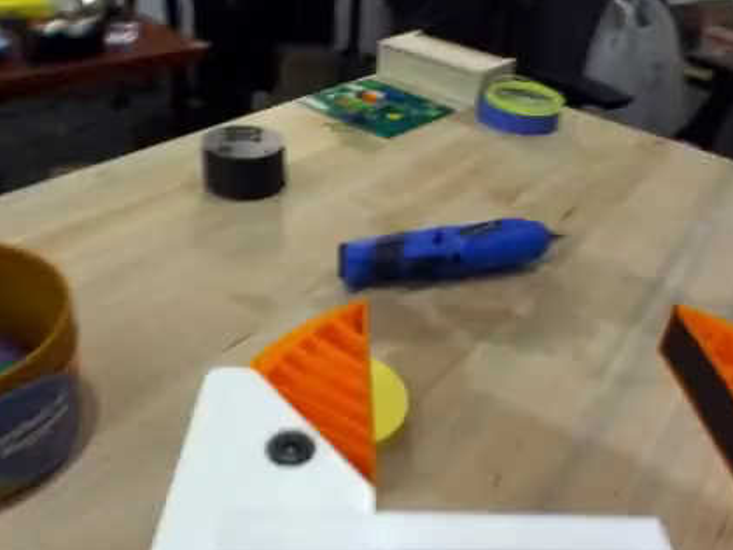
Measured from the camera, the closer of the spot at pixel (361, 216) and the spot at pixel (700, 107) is the spot at pixel (361, 216).
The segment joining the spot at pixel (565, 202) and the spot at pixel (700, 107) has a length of 132.4 centimetres.
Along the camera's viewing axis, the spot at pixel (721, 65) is 172.1 centimetres out.
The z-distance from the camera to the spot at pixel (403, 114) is 91.1 centimetres.
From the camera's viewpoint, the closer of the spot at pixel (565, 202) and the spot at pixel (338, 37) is the spot at pixel (565, 202).
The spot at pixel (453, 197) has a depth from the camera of 72.1 centimetres.
